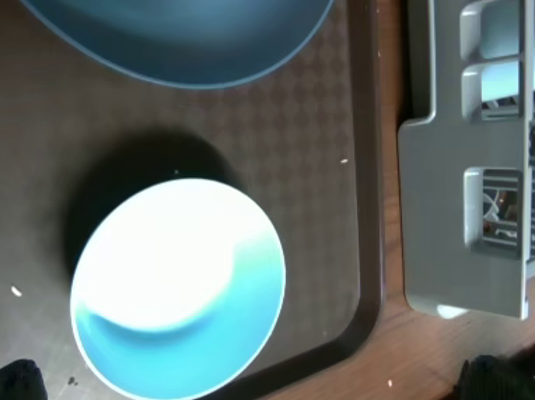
If you cut the picture in two and binned the half with the part of the brown serving tray near (9, 129), which half, left or right, did you bin?

Left.

Gust hitting the brown serving tray near (9, 129) on its outward-facing side: would it move left or right in the photo?

Right.

